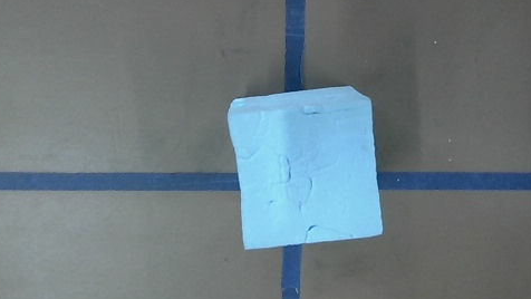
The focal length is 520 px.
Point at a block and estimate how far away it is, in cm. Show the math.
Pixel: (305, 147)
Endpoints: (239, 174), (373, 159)
Apparent size = √((373 − 239)² + (174 − 159)²) = 135 px
Real size ≈ 5.5 cm
Distance from the camera = focal length × real size ÷ apparent size = 520 × 5.5 ÷ 135 = 21.2 cm
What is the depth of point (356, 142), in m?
0.211
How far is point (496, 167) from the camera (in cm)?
27.5
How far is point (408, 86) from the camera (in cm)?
26.5
